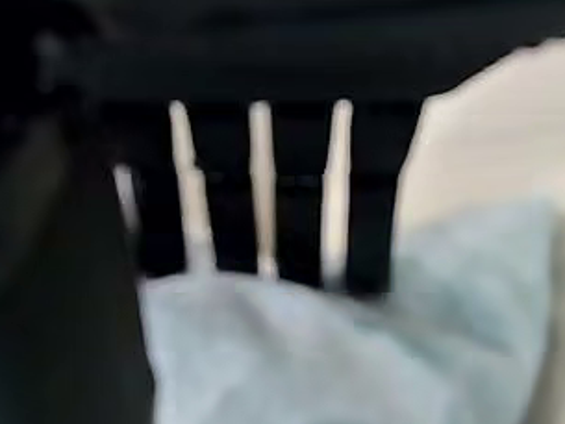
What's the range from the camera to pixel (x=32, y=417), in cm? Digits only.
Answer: 7.2
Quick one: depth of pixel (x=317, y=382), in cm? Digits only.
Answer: 13.5
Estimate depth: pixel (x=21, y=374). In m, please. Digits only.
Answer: 0.069
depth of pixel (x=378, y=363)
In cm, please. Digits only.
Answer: 13.6
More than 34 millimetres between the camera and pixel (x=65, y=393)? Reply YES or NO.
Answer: YES
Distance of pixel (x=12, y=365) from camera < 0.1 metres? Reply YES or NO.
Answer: YES
